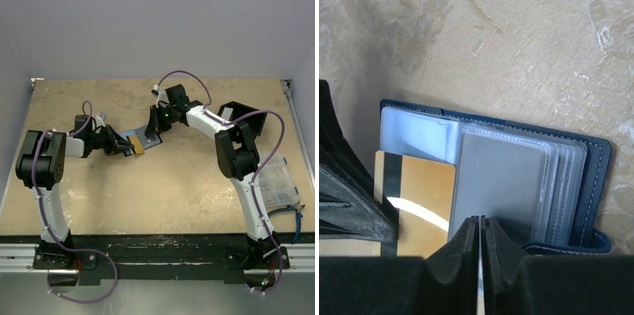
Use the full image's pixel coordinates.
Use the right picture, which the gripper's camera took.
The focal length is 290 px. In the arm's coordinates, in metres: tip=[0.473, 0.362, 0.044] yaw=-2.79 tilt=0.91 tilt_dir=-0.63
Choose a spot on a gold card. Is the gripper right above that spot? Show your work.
Gold card: pixel (420, 192)
Going straight down, the gripper lands at: (488, 207)
Offset right in the image ~ -0.049 m
Offset up in the image ~ 0.003 m
Image right, in the arm's axes = (cos(yaw), sin(yaw)) = (cos(-2.79), sin(-2.79)) = (-0.939, -0.344)
Image up, in the arm's axes = (-sin(yaw), cos(yaw)) = (0.344, -0.939)
Move = offset right * image right + offset up * image up = -0.049 * (-0.939, -0.344) + 0.003 * (0.344, -0.939) = (0.047, 0.014) m
Goal = tip + move = (0.473, 0.362) + (0.047, 0.014) = (0.520, 0.376) m
Distance to move = sqrt(0.047**2 + 0.014**2) = 0.049 m
Lined up (within 0.02 m)? 0.049 >= 0.02, so no
